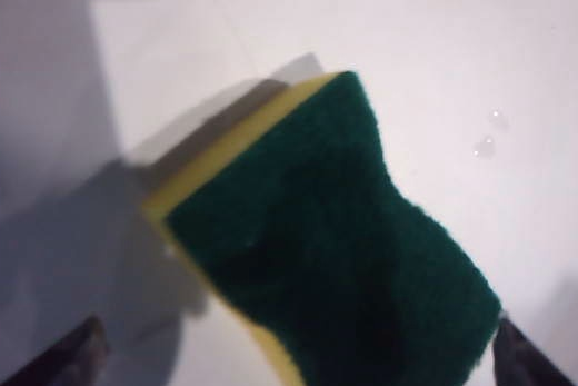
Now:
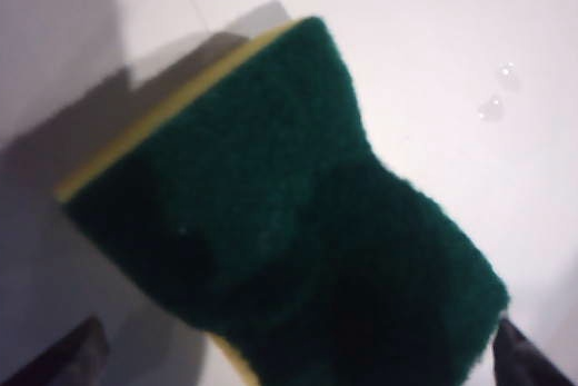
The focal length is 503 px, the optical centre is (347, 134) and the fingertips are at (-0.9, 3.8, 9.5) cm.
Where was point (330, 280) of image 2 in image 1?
[358, 288]
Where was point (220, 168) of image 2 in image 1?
[278, 192]
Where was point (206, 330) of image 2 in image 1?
[262, 326]
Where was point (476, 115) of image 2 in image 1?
[471, 151]
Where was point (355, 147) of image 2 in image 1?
[379, 178]
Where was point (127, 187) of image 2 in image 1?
[212, 204]
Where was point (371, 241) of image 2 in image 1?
[392, 257]
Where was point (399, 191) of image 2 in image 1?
[413, 216]
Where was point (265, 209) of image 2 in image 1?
[309, 228]
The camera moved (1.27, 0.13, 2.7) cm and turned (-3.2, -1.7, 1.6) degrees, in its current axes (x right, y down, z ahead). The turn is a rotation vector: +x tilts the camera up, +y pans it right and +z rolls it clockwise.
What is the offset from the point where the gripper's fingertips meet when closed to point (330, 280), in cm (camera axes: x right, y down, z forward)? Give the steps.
In image 1: (358, 288)
Lens distortion: small
Without the rotation = (358, 288) rotated by (3.2, 1.7, -1.6) degrees = (377, 257)
Parallax in x = 377 - 330 = 47 px
Pixels from centre = 377 - 347 = 30 px
Depth = (focal length * move right - pixels from centre * move ahead) / parallax = (503 * 1.27 - 30 * 2.7) / 47 = (638.81 - 81) / 47 = 557.81 / 47 = 11.9 cm
Right of the camera = (x - centre x) * depth / focal length = (330 - 347) * 11.9 / 503 = -0.4 cm
Down from the camera = (y - centre y) * depth / focal length = (280 - 134) * 11.9 / 503 = 3.5 cm
From the fingertips = (right, down, depth) - fingertips = (-0.4, 3.5, 11.9) - (-0.9, 3.8, 9.5) = (0.5, -0.3, 2.4) cm
Between the fingers? no
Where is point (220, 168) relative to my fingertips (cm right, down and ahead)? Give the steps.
In image 1: (278, 192)
Lens distortion: small
Without the rotation = (278, 192) rotated by (3.2, 1.7, -1.6) degrees = (295, 165)
Parallax in x = 295 - 220 = 75 px
Pixels from centre = 295 - 347 = -52 px
Depth = (focal length * move right - pixels from centre * move ahead) / parallax = (503 * 1.27 - (-52) * 2.7) / 75 = (638.81 - (-140.4)) / 75 = 779.21 / 75 = 10.4 cm
Right of the camera = (x - centre x) * depth / focal length = (220 - 347) * 10.4 / 503 = -2.6 cm
Down from the camera = (y - centre y) * depth / focal length = (168 - 134) * 10.4 / 503 = 0.7 cm
From the fingertips = (right, down, depth) - fingertips = (-2.6, 0.7, 10.4) - (-0.9, 3.8, 9.5) = (-1.7, -3.1, 0.9) cm
Between the fingers? no
